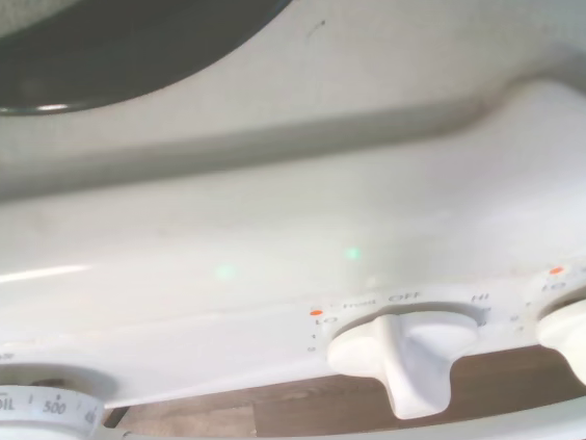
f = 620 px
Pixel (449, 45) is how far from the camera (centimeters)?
16.2 cm
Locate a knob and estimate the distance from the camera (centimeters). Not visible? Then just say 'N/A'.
(406, 357), 18.4 cm
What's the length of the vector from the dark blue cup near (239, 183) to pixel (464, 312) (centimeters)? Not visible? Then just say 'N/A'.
N/A
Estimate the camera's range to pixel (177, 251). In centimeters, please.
15.1 cm
